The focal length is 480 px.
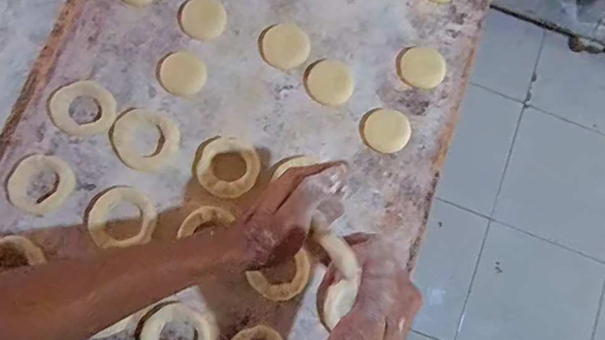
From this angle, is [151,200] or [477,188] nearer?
[151,200]

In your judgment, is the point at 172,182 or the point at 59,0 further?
the point at 59,0

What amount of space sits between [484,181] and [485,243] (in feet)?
0.637

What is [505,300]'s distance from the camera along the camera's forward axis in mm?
1392

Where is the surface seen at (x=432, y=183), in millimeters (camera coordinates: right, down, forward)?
(136, 14, 499)

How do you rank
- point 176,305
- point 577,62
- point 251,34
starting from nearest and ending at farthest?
1. point 176,305
2. point 251,34
3. point 577,62

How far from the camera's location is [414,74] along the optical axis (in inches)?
20.10

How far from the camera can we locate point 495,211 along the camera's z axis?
56.71 inches

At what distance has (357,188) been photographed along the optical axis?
490 mm

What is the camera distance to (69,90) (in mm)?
477

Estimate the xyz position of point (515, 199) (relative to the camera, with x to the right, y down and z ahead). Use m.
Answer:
(0.646, 0.089, 1.460)

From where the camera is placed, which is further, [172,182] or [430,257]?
[430,257]

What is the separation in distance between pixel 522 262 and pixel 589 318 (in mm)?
237

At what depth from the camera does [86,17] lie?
0.499 metres

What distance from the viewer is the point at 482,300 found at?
1394 millimetres

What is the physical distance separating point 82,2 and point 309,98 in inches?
10.59

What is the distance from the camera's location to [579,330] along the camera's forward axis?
1386mm

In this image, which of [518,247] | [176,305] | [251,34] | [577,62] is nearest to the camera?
[176,305]

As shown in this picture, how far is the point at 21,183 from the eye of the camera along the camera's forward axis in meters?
0.458

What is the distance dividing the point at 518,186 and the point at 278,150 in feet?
3.960

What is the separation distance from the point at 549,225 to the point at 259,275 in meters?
1.260

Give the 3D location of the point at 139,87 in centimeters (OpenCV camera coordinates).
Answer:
(-16.9, -8.6, 48.8)

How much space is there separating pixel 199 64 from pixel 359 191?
0.213 m
